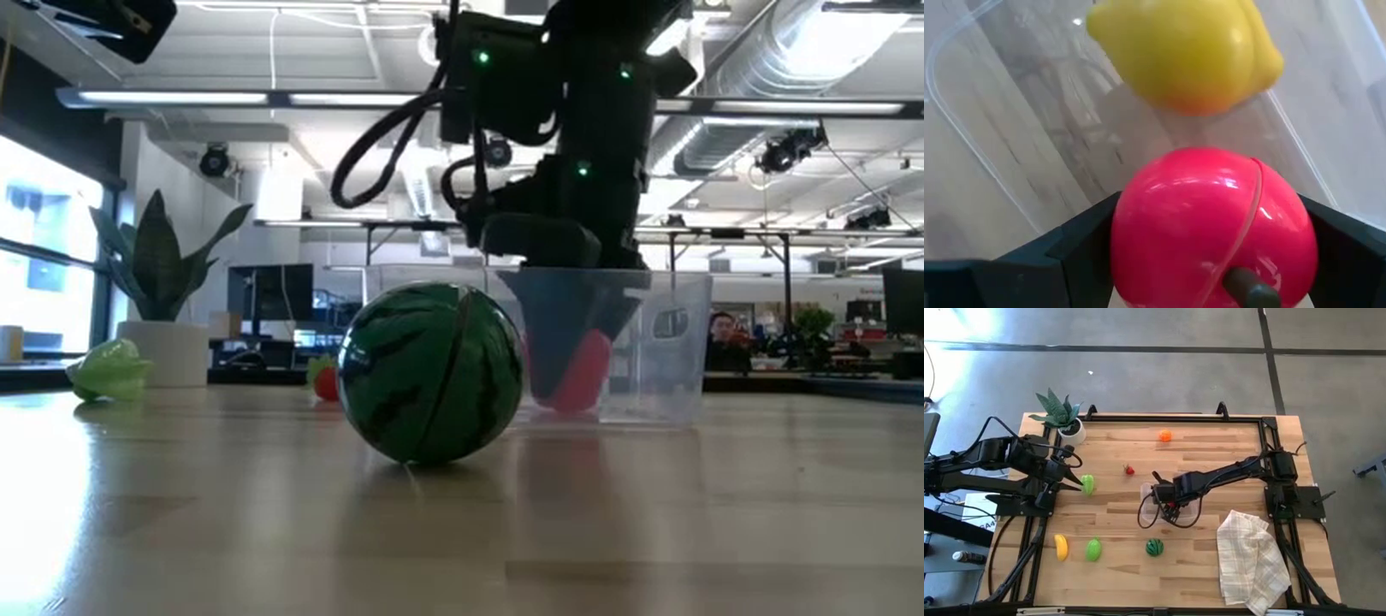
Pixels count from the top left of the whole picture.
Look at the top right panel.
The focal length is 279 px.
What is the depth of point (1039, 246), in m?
0.064
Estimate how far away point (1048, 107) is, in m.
0.114
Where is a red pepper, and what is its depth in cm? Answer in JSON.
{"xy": [1213, 226], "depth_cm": 6.4}
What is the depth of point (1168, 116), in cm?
11.9
